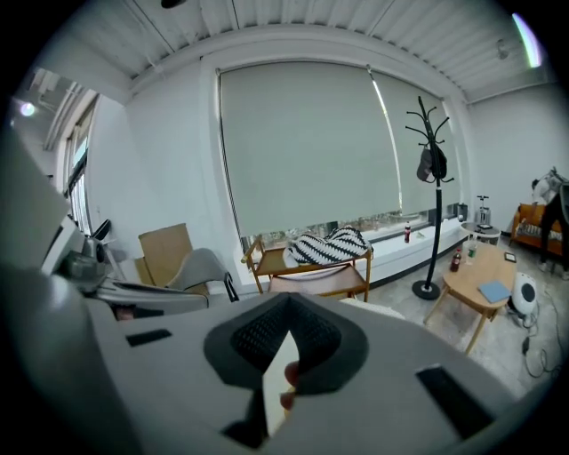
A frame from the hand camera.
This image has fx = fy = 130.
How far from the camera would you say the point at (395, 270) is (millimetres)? 1194
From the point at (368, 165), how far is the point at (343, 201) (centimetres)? 44.6
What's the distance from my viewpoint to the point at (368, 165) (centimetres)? 113.0
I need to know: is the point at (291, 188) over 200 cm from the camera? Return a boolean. false
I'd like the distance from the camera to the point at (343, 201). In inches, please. 46.9
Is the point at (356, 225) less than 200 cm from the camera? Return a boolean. true
